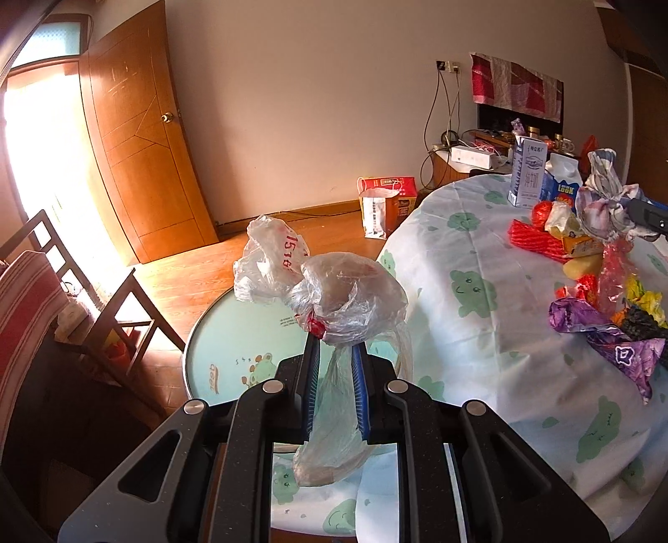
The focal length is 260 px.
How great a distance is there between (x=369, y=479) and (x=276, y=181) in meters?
1.72

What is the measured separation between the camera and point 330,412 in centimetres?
11.5

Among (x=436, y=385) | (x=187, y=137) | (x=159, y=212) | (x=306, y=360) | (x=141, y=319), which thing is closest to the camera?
(x=306, y=360)

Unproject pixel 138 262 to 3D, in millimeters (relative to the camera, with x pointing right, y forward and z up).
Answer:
(-1662, 1723, 101)

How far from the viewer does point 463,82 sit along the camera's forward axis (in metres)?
1.22

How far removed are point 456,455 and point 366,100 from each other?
173.1 cm

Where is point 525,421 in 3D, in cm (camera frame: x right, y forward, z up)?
(13.5, 12.2, -10.4)

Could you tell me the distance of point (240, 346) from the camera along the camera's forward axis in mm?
321

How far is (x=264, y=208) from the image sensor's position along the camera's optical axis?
1746mm

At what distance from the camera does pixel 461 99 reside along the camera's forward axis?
4.273 feet

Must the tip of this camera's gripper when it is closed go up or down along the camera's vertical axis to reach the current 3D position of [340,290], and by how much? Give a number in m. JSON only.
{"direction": "up", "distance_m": 0.028}

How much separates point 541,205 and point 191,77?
1846 mm

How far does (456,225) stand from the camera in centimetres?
32.2

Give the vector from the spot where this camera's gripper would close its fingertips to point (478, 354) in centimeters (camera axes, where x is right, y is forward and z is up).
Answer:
(12.0, 5.2, -3.1)

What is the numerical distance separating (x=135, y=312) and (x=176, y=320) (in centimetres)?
31.9

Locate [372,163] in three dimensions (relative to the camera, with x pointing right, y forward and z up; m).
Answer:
(0.257, 1.614, 0.749)

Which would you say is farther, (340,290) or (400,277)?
(400,277)

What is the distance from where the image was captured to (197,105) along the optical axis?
121.4cm

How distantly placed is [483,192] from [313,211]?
145.5 cm

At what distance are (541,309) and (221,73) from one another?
1816mm

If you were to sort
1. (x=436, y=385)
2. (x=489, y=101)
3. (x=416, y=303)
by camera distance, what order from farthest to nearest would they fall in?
(x=489, y=101), (x=416, y=303), (x=436, y=385)

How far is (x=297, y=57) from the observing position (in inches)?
44.46

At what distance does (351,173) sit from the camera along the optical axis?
1.65 m

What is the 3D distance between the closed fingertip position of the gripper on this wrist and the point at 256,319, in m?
0.23

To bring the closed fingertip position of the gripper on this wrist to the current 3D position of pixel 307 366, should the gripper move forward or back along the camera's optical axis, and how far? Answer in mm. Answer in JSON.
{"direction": "back", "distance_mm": 43}

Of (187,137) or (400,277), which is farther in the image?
(187,137)

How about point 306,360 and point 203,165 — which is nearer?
point 306,360
